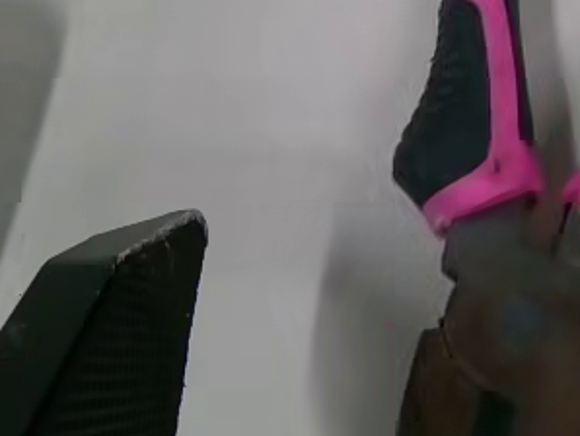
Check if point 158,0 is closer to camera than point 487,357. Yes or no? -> No.
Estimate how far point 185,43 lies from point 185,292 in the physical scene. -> 2.6in.
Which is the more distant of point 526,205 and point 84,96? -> Point 84,96.
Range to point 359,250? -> 5.1in.
